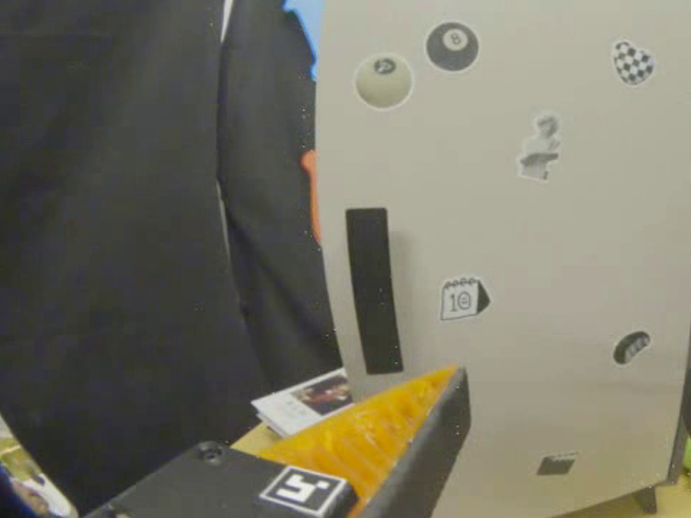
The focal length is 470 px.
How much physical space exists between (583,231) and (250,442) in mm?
892

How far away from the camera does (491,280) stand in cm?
38.3

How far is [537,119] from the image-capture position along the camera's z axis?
34.7cm

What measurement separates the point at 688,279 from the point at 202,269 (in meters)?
1.161

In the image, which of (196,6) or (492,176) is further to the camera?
(196,6)

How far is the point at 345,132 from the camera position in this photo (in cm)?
34.5

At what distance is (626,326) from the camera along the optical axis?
1.321 feet

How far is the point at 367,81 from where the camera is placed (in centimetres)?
33.6

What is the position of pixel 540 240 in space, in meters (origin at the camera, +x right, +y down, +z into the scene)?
(0.164, -0.017, 0.375)

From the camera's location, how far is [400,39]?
0.327 meters

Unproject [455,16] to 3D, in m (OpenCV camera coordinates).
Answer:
(0.070, -0.217, 0.322)

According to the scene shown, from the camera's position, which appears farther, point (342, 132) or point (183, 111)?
point (183, 111)

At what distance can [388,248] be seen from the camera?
0.370m

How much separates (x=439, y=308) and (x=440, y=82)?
0.207 metres

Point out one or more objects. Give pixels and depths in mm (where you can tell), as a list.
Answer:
- booklet [303, 400]: 925 mm
- dark vertical handle strip [372, 290]
- tall pale grey shoe cabinet [517, 199]: 365 mm

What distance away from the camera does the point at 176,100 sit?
1.160m

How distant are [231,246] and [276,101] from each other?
46.5cm
